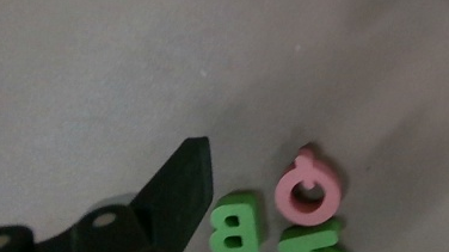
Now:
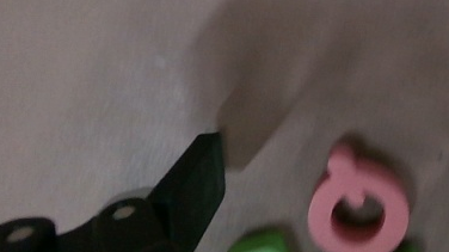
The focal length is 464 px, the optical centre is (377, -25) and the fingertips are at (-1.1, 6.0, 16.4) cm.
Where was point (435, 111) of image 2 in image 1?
[371, 140]
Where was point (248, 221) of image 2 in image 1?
[236, 185]
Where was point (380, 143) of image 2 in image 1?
[331, 153]
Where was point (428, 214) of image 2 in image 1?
[352, 203]
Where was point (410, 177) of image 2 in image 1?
[346, 177]
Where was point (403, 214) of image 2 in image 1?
[336, 200]
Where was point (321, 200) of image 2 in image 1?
[286, 181]
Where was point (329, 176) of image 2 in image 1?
[294, 167]
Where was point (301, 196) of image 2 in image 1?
[273, 176]
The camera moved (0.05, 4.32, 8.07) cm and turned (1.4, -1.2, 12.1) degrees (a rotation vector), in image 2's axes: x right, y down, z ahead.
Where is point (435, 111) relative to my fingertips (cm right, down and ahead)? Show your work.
Same point in image 1: (371, 140)
Lens distortion: small
Corrected for the turn = (371, 140) rotated by (-1.4, 1.2, -12.1) degrees = (417, 149)
Parallax in y = 149 - 111 = 38 px
Pixels from centre = 149 - (-25) = 174 px
Depth = (focal length * move down - pixels from centre * move ahead) / parallax = (464 * 4.32 - 174 * 8.07) / 38 = (2004.48 - 1404.18) / 38 = 600.3 / 38 = 15.8 cm
Right of the camera = (x - centre x) * depth / focal length = (435 - 377) * 15.8 / 464 = 2.0 cm
Down from the camera = (y - centre y) * depth / focal length = (111 - (-25)) * 15.8 / 464 = 4.6 cm
Offset = (right, down, depth) - fingertips = (2.0, 4.6, 15.8) - (-1.1, 6.0, 16.4) = (3.1, -1.4, -0.6) cm
Between the fingers? maybe
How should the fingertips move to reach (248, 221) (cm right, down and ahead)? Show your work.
Same point in image 1: (236, 185)
Lens distortion: small
Corrected for the turn = (236, 185) rotated by (-1.4, 1.2, -12.1) degrees = (293, 222)
Parallax in x = 293 - 248 = 45 px
Pixels from centre = 293 - 377 = -84 px
Depth = (focal length * move right - pixels from centre * move ahead) / parallax = (464 * 0.05 - (-84) * 8.07) / 45 = (23.2 - (-677.88)) / 45 = 701.08 / 45 = 15.6 cm
Right of the camera = (x - centre x) * depth / focal length = (248 - 377) * 15.6 / 464 = -4.3 cm
Down from the camera = (y - centre y) * depth / focal length = (221 - (-25)) * 15.6 / 464 = 8.3 cm
Offset = (right, down, depth) - fingertips = (-4.3, 8.3, 15.6) - (-1.1, 6.0, 16.4) = (-3.2, 2.3, -0.8) cm
Between the fingers? no
